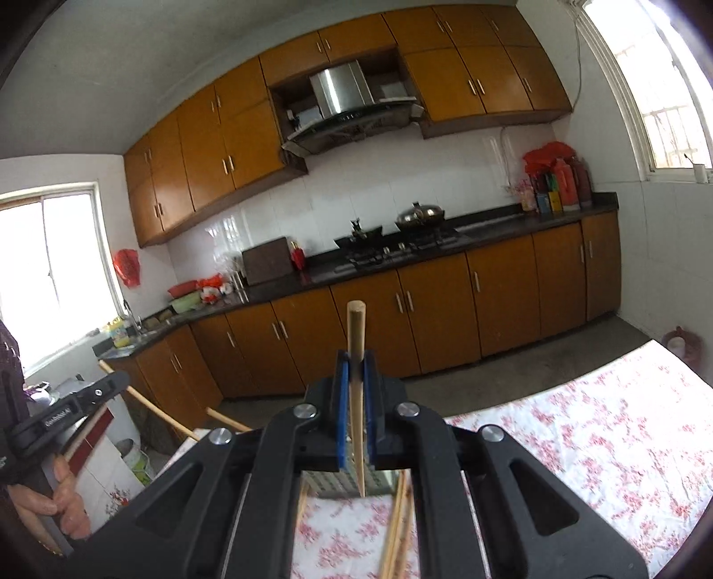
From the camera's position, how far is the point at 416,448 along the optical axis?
64 mm

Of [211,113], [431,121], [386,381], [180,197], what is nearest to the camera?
[386,381]

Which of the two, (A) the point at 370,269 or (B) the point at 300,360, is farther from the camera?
(B) the point at 300,360

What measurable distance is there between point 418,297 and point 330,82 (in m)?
1.482

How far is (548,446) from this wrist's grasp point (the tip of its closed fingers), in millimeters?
416

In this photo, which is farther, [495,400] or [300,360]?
[300,360]

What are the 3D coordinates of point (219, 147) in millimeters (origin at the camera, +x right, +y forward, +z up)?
(-953, 1558, 1003)

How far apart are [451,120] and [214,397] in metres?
2.532

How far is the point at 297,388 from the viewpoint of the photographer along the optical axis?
1.751 m

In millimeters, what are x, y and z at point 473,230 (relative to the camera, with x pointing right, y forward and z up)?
(743, 1584, 376)

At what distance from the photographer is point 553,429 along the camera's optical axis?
1.087ft

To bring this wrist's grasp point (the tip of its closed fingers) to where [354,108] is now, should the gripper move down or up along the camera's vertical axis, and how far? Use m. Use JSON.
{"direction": "up", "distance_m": 1.053}

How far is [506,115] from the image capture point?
1.286 m

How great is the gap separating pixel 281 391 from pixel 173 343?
0.842 meters

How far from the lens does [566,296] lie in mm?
1308

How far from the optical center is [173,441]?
4.372 feet

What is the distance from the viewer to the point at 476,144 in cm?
165.7

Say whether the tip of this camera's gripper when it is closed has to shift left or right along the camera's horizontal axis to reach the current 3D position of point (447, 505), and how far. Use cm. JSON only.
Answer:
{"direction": "right", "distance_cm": 1.9}

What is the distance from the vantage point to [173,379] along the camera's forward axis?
4.812ft

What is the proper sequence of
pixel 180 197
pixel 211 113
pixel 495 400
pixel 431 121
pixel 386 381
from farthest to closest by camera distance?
pixel 180 197 > pixel 211 113 > pixel 431 121 > pixel 495 400 > pixel 386 381

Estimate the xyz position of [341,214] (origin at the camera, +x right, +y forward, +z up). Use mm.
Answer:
(-103, 1953, 559)

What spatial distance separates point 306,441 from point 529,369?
164.5 centimetres

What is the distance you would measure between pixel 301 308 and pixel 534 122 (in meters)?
2.184

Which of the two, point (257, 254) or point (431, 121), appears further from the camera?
point (257, 254)

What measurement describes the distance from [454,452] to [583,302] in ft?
6.196

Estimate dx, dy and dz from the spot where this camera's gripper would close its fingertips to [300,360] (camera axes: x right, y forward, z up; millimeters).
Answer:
(-346, 1544, -401)

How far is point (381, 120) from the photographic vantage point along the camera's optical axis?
149.4 cm
